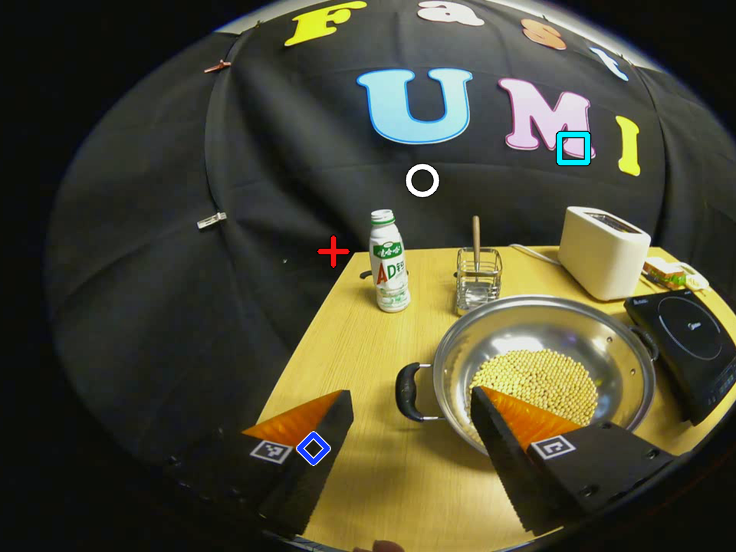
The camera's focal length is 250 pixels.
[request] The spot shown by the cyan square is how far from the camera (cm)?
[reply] 49.0 centimeters
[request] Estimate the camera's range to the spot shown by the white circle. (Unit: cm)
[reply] 65.7 centimeters
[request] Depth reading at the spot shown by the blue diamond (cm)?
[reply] 7.7 centimeters
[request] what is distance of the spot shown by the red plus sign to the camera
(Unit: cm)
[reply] 76.0 centimeters
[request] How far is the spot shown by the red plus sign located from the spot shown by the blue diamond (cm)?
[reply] 70.7 centimeters
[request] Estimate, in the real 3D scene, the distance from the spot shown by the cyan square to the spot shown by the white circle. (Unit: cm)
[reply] 54.8 centimeters
